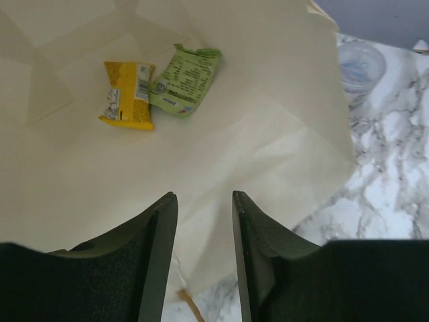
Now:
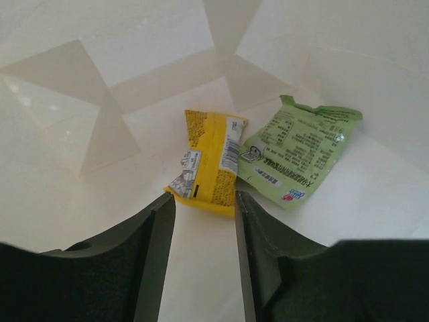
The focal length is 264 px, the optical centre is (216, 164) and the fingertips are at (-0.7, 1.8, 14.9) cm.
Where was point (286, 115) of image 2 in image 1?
[178, 58]
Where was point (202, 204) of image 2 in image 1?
[126, 123]
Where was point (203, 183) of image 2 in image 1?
[125, 109]
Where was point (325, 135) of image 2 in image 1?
[202, 68]
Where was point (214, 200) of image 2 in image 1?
[134, 119]
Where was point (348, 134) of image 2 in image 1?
[216, 66]
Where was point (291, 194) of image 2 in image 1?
[184, 109]
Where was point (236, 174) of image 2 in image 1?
[148, 102]
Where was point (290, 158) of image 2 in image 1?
[183, 87]
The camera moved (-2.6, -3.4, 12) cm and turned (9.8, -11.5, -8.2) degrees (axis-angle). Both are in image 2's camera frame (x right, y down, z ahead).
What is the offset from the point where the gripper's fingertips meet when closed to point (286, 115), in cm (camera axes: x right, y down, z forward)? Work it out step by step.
In image 1: (178, 58)
Lens distortion: small
Without the rotation = (178, 58) rotated by (-9.8, 11.5, 8.2) degrees = (243, 107)
Shift in x = 243 - 286 = -43 px
Pixels from centre = 243 - 216 = 27 px
Depth = (focal length * move right - pixels from centre * move ahead) / shift = (264 * (-2.6) - 27 * 12) / (-43) = (-686.4 - 324) / (-43) = -1010.4 / (-43) = 23.5 cm
Right of the camera = (x - centre x) * depth / focal length = (286 - 216) * 23.5 / 264 = 6.2 cm
Down from the camera = (y - centre y) * depth / focal length = (115 - 164) * 23.5 / 264 = -4.4 cm
Offset = (right, down, depth) - fingertips = (6.2, -4.4, 23.5) - (-0.7, 1.8, 14.9) = (6.9, -6.2, 8.6) cm
Between the fingers? no
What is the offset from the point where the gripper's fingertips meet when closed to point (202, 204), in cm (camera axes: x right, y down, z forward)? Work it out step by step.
In image 1: (126, 123)
Lens distortion: small
Without the rotation = (126, 123) rotated by (-9.8, 11.5, 8.2) degrees = (186, 161)
Shift in y = 161 - 204 = -43 px
Pixels from centre = 161 - 164 = -3 px
Depth = (focal length * move down - pixels from centre * move ahead) / shift = (264 * (-3.4) - (-3) * 12) / (-43) = (-897.6 - (-36)) / (-43) = -861.6 / (-43) = 20.0 cm
Right of the camera = (x - centre x) * depth / focal length = (202 - 216) * 20.0 / 264 = -1.1 cm
Down from the camera = (y - centre y) * depth / focal length = (204 - 164) * 20.0 / 264 = 3.0 cm
Offset = (right, down, depth) - fingertips = (-1.1, 3.0, 20.0) - (-0.7, 1.8, 14.9) = (-0.4, 1.2, 5.1) cm
Between the fingers? no
